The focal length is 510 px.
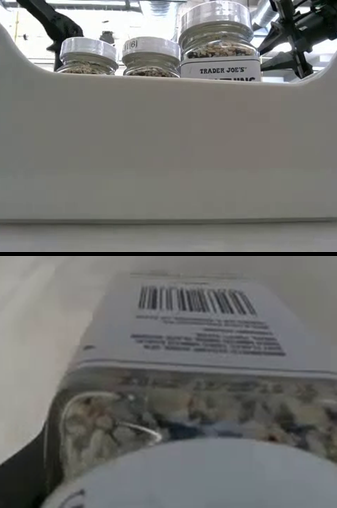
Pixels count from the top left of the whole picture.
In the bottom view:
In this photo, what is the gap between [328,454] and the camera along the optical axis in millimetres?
74

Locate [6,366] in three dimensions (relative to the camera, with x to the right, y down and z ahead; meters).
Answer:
(-0.055, -0.005, 0.171)

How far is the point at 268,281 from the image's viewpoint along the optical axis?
159 millimetres

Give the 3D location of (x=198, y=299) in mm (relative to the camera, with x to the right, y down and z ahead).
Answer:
(7, -20, 125)

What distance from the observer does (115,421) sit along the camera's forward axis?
0.073m

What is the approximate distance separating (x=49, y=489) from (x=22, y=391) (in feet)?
0.357

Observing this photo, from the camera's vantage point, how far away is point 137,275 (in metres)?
0.154

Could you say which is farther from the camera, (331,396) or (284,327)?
(284,327)

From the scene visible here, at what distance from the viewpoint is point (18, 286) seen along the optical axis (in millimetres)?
160

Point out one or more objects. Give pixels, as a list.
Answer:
- clear jar (212, 389)

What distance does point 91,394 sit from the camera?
7.4 centimetres

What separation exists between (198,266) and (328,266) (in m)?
0.040

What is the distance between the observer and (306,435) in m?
0.075

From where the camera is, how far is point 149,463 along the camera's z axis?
0.209ft

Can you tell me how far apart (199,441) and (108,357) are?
0.079 feet

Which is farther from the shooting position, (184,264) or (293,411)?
(184,264)
